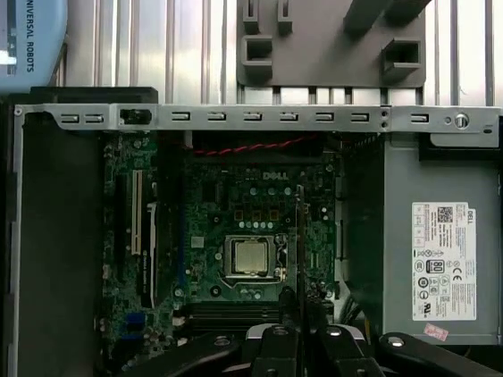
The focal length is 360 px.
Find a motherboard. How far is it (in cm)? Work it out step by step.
Position in the image: (202, 231)
Opposite edges: (103, 251), (334, 258)
Apparent span = sqrt((334 - 103)^2 + (258 - 251)^2) = 231 px
Real span ≈ 24.2 cm
Depth = focal length * real span / apparent span = 360 * 24.2 / 231 = 37.7 cm
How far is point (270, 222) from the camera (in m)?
0.370
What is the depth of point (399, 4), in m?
0.358
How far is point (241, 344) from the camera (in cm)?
11.2
